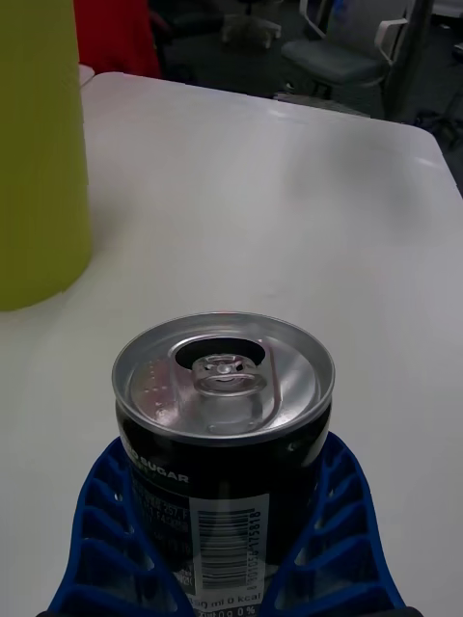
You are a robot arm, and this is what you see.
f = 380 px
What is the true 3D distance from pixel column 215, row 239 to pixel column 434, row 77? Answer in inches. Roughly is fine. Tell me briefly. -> Straight-line distance, pixel column 215, row 239 to pixel column 434, row 77: 155 inches.
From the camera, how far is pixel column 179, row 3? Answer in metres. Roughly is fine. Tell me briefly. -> Looking through the camera, pixel column 179, row 3 is about 2.06 metres away.
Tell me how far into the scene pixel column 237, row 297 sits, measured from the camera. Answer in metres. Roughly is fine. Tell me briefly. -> Pixel column 237, row 297 is at a depth of 0.36 metres.
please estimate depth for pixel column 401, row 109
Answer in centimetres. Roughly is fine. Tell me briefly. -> Pixel column 401, row 109 is at a depth of 236 centimetres.
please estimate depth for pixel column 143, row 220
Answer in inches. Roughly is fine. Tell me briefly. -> The distance between the lens and pixel column 143, row 220 is 16 inches.
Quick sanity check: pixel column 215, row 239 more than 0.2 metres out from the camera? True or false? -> true
